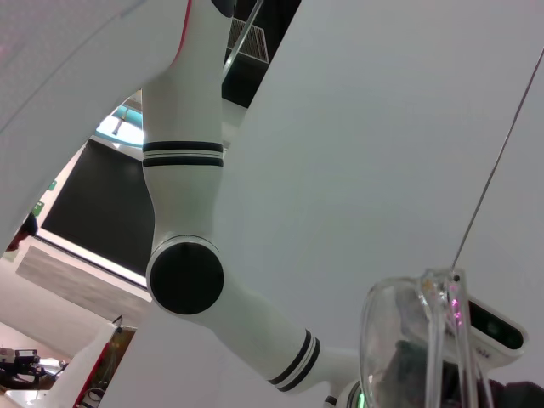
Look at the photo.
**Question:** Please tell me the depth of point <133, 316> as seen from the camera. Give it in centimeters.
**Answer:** 438 cm.

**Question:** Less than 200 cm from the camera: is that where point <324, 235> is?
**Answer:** Yes.

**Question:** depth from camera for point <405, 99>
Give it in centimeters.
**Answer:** 79 cm.

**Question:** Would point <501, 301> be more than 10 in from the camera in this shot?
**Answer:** Yes.

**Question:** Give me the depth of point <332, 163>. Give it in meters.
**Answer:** 0.78 m.

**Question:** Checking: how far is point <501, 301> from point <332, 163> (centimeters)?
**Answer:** 30 cm.

